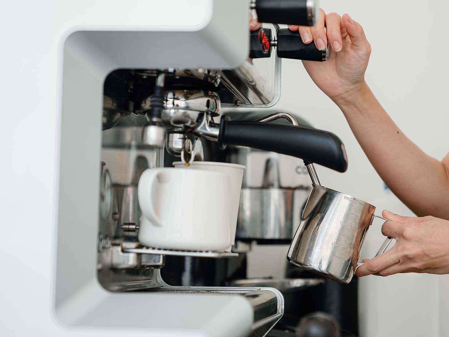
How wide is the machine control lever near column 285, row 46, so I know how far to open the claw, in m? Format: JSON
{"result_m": 0.037}

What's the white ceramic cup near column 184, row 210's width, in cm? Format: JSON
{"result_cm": 10.1}

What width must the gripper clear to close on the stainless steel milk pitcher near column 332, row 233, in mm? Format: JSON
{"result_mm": 101}

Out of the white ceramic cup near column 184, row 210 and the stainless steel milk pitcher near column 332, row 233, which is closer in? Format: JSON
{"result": "white ceramic cup"}

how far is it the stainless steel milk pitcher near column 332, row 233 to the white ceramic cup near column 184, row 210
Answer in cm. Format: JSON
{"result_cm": 21.6}

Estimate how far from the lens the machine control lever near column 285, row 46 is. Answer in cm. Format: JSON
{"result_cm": 98.1}

